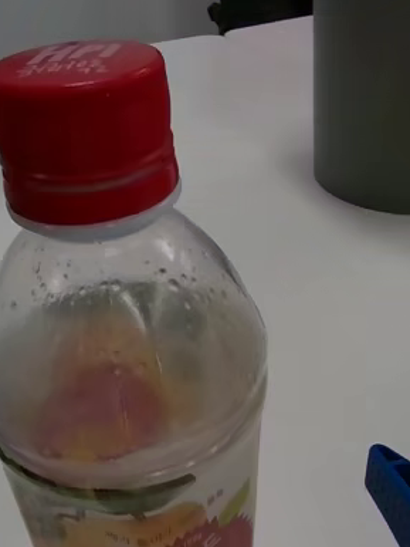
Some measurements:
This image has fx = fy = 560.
Prompt: How far from the plastic bottle @ (122, 392) is point (136, 115)? (in centimeters) A rough figure will do.
Response: 5 cm

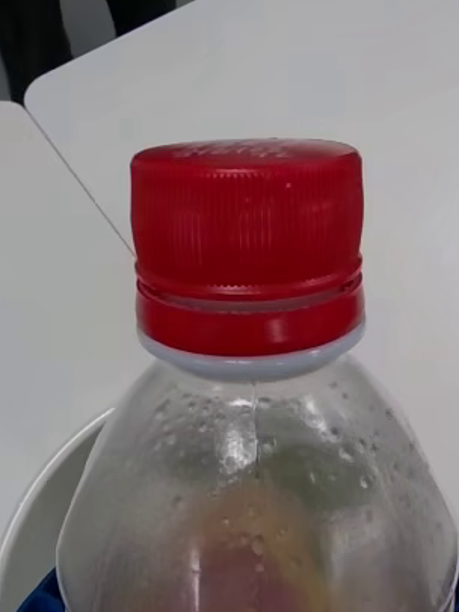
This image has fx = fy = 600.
Prompt: How far from point (169, 30) is point (399, 136)? (in centimeters) A rough figure will do.
Response: 31 cm

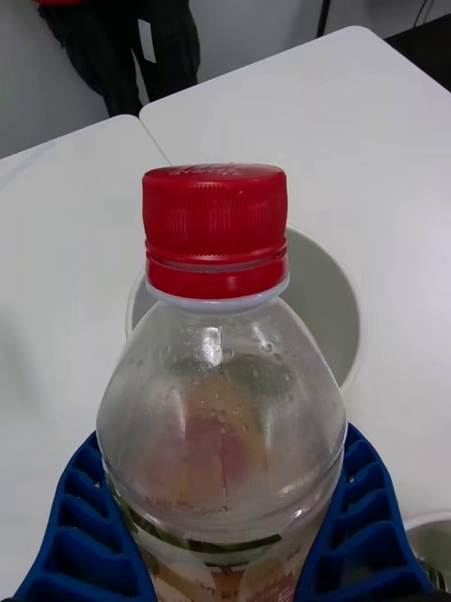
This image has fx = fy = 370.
Prompt: How far from point (212, 50) is point (83, 244)? (in centimeters) A rough figure will do.
Response: 140 cm

